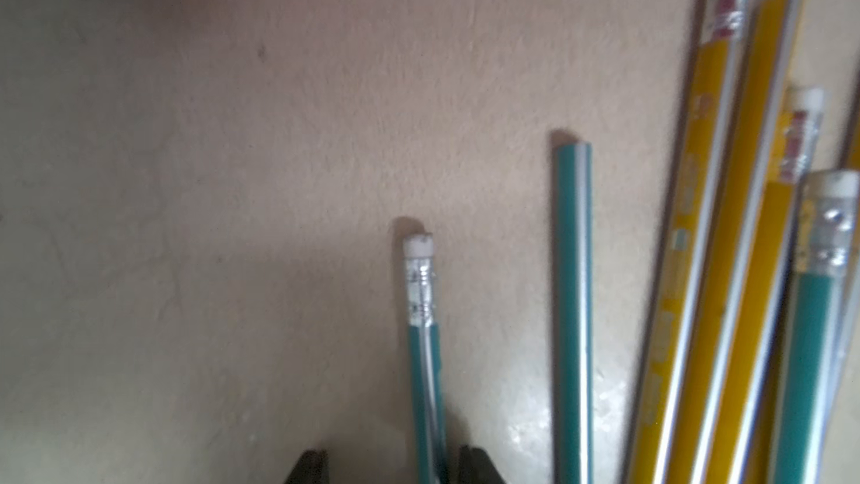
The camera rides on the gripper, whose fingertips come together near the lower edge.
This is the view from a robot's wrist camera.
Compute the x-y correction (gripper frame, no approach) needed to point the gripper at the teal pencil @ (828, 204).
Move the gripper 0.089m to the right and 0.059m up.
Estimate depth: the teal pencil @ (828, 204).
That's 0.081m.
